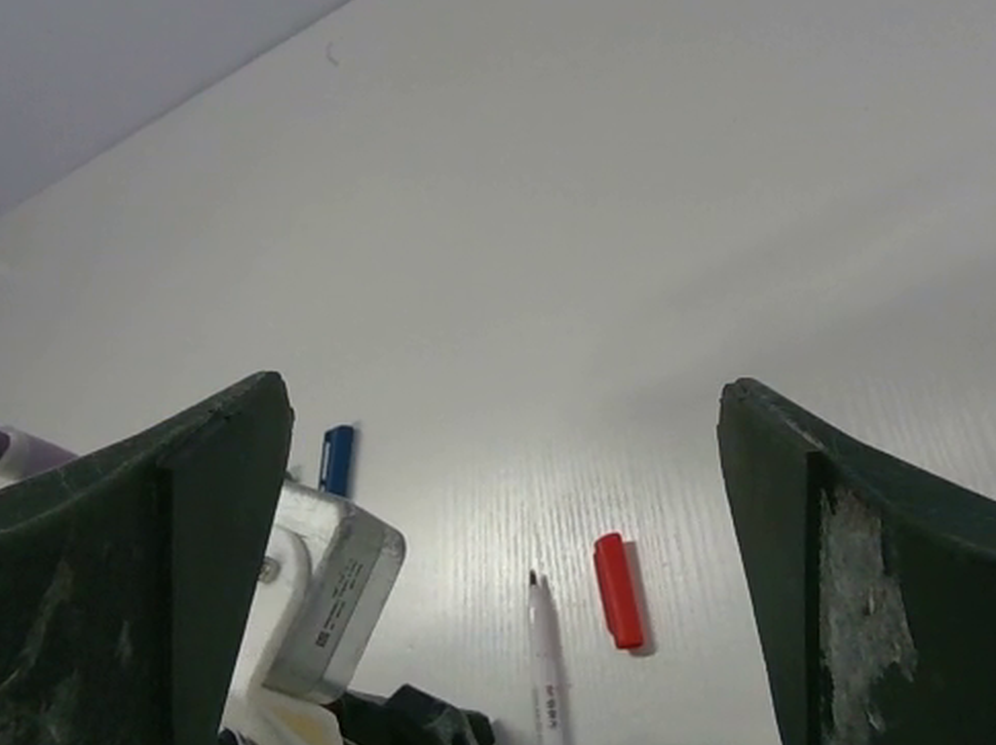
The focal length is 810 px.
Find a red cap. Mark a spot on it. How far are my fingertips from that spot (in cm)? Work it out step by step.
Where the fingertips would meet: at (518, 389), depth ≈ 14.9 cm
Red cap: at (608, 551), depth ≈ 31.4 cm
Forward = object depth - fingertip depth = 31.4 - 14.9 = 16.5 cm
Right of the fingertips ≈ 3.2 cm
Down from the fingertips ≈ 8.2 cm
Straight-line distance = √(forward² + right² + down²) = √(16.5² + 3.2² + 8.2²) = 18.7 cm
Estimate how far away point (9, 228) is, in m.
0.801
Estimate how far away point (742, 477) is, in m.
0.134
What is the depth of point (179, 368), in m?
0.537
